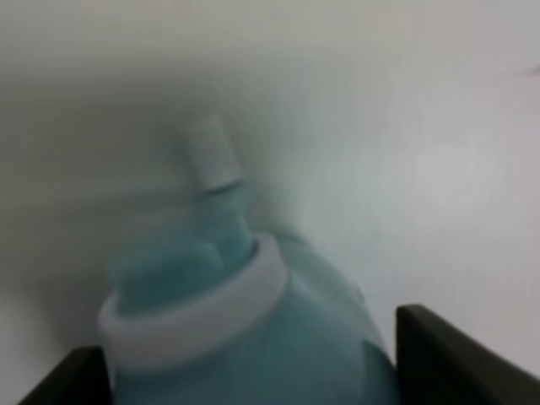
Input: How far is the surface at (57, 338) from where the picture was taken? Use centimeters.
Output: 14.8 centimetres.
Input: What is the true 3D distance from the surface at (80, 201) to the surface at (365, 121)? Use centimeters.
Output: 7.9 centimetres.
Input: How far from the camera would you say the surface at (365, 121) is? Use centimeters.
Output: 14.0 centimetres.
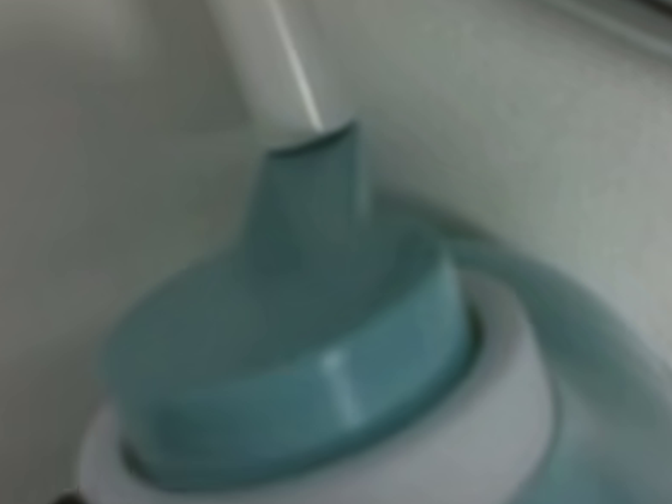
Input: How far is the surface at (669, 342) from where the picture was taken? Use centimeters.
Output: 12.7 centimetres.
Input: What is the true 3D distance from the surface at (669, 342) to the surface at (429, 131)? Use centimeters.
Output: 4.0 centimetres.
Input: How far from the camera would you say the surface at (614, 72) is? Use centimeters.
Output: 11.9 centimetres.
